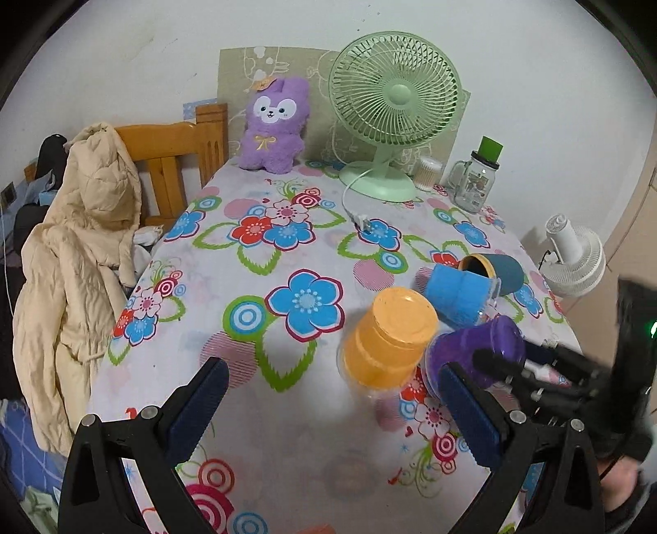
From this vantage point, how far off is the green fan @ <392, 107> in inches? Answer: 12
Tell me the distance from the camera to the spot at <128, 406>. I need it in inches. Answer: 6
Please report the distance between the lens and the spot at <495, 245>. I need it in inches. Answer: 17
